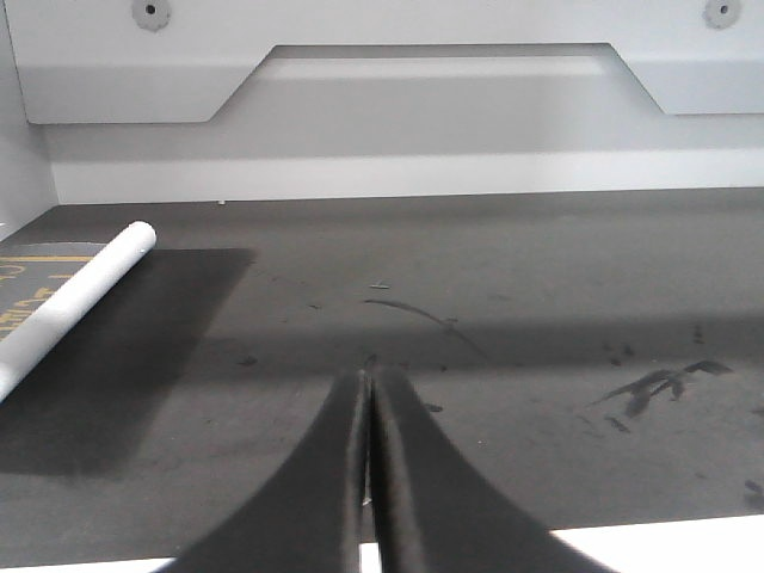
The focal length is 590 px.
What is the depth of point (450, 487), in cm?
7.5
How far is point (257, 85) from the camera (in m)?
0.907
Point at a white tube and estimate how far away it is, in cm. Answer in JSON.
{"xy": [25, 346], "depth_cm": 40.3}
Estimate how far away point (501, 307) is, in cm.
58.8
